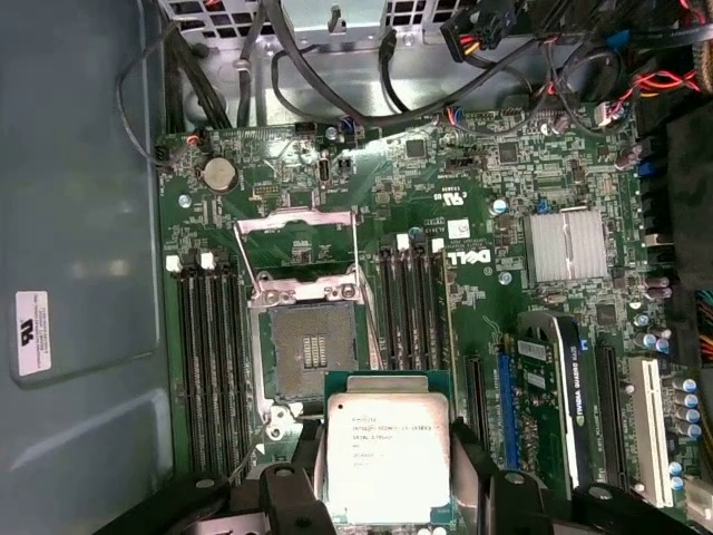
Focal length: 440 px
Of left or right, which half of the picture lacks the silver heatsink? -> left
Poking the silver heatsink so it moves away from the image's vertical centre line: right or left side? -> left
